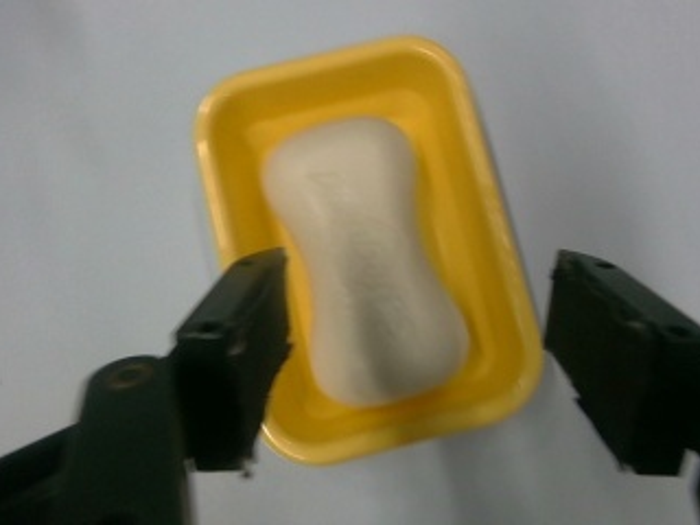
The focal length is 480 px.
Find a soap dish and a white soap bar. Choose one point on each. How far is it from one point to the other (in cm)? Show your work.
Soap dish: pixel (392, 79), depth ~ 16.8 cm
White soap bar: pixel (390, 335), depth ~ 14.2 cm
Difference in the image plane ~ 8.7 cm
Depth difference = 16.8 - 14.2 = 2.6 cm
Straight-line distance = sqrt(difference in the image plane**2 + depth difference**2) = sqrt(8.7**2 + 2.6**2) = 9.1 cm
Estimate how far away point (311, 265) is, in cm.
14.9
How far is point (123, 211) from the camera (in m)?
0.189
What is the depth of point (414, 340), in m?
0.142
